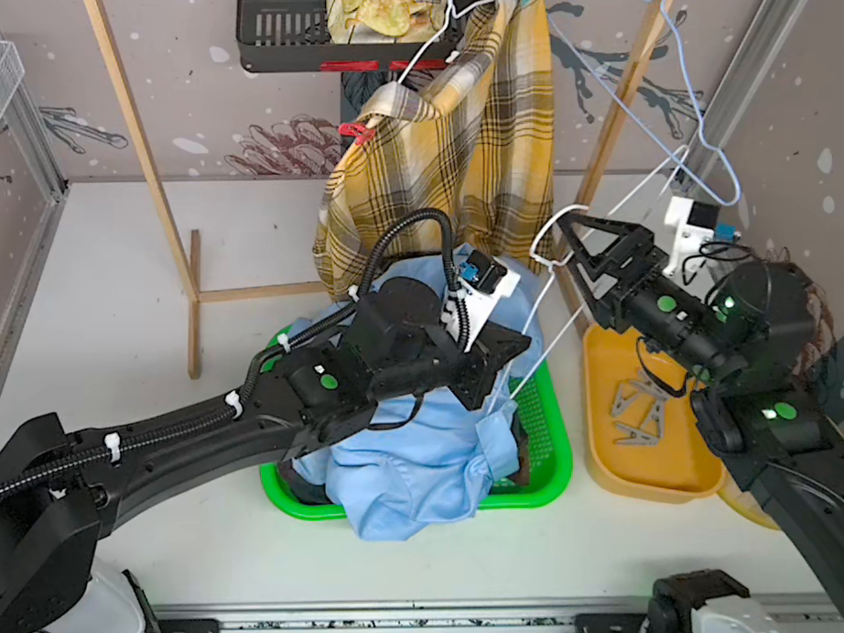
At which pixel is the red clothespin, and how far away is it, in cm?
(362, 136), 69.3 cm
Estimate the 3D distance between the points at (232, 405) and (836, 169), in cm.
90.4
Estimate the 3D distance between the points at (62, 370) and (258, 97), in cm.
53.9
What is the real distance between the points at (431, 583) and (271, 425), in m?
0.433
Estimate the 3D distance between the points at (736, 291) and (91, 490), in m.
0.505
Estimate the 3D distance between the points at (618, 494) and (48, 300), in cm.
88.8
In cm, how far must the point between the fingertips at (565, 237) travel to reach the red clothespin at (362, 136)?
24.1
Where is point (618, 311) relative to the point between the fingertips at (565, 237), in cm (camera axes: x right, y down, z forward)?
2.3, 6.9, -7.9
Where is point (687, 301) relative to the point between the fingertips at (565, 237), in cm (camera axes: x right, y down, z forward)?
8.2, 5.9, -9.2
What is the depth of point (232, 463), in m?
0.515
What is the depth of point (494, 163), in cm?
97.0
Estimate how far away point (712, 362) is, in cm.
58.3
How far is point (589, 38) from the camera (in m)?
1.107
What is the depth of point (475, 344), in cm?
63.8
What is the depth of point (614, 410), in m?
0.932
